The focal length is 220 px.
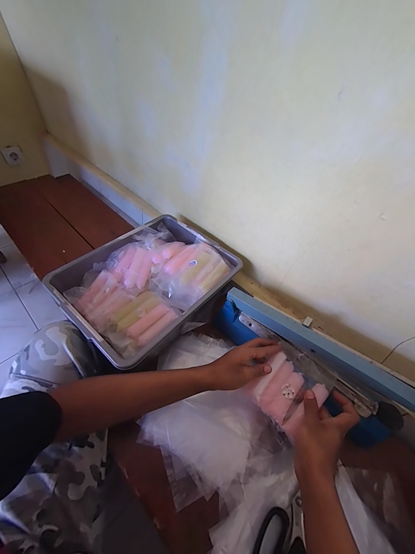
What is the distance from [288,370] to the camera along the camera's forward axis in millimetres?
444

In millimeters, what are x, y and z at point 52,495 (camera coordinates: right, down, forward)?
(-245, 344, 348)

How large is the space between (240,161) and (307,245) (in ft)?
0.760

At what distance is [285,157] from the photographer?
409 mm

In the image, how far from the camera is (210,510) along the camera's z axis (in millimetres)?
372

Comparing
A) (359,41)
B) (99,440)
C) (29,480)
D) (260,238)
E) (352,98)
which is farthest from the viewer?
(260,238)

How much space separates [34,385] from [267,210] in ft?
1.793

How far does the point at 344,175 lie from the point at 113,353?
1.628ft

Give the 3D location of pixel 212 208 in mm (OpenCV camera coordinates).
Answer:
(15, -191, 615)

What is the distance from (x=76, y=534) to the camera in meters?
0.353

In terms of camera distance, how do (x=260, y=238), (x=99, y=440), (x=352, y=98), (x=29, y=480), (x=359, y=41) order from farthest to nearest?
(x=260, y=238)
(x=99, y=440)
(x=29, y=480)
(x=352, y=98)
(x=359, y=41)

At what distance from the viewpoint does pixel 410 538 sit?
0.363 m

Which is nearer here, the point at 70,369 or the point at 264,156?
the point at 70,369

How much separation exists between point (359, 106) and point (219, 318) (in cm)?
45.8

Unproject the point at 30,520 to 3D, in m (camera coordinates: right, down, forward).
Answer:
(-0.263, 0.361, 0.328)

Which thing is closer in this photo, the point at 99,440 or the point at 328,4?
the point at 328,4

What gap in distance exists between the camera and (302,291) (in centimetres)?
53.6

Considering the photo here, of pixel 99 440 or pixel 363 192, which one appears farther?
pixel 99 440

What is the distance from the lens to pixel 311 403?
39.3cm

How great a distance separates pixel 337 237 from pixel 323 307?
0.579ft

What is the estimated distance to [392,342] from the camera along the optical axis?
1.455 ft

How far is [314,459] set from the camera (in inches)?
12.53

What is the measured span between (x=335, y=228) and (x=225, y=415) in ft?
1.416
